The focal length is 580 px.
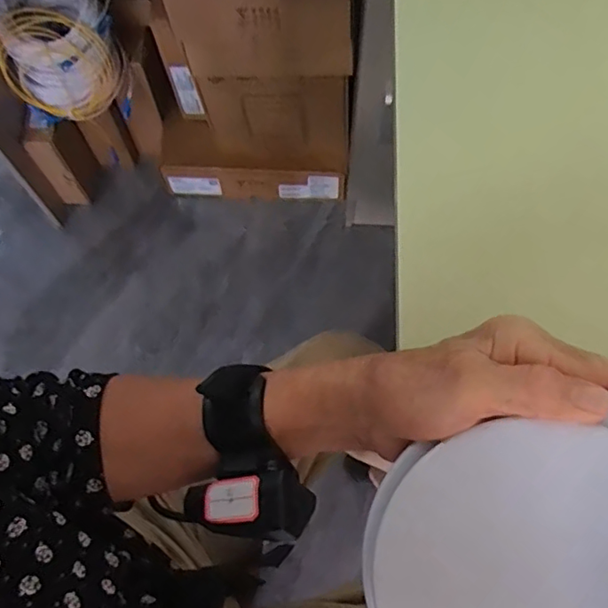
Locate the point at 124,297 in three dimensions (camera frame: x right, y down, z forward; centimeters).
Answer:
(-35.4, -0.9, 118.5)

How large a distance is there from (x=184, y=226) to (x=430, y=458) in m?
1.049

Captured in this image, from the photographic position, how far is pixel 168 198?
125.4 centimetres

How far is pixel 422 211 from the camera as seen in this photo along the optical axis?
36.9 centimetres

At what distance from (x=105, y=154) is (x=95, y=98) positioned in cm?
14.9

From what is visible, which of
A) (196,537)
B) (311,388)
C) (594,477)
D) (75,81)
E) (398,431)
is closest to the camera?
(594,477)

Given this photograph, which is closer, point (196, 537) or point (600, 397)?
point (600, 397)

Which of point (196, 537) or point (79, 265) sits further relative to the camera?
point (79, 265)

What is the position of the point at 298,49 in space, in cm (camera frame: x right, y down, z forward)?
(-0.5, -37.3, 90.3)

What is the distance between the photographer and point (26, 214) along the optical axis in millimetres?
1397

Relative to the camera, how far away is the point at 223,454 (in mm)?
319

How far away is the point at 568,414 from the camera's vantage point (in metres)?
0.235

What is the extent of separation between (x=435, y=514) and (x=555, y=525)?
50 millimetres

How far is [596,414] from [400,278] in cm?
14.5

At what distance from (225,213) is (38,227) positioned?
0.422 m

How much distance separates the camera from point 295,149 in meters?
1.171

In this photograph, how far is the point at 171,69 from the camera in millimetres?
1105

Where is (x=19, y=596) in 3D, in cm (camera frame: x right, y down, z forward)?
(-11.8, 12.2, 23.7)

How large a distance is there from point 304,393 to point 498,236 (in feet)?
0.540

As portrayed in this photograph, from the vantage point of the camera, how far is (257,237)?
1.247m

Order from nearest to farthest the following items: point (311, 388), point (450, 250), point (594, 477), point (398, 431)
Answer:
point (594, 477)
point (398, 431)
point (311, 388)
point (450, 250)

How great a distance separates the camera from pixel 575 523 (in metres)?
0.230

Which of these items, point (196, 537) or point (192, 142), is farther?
point (192, 142)
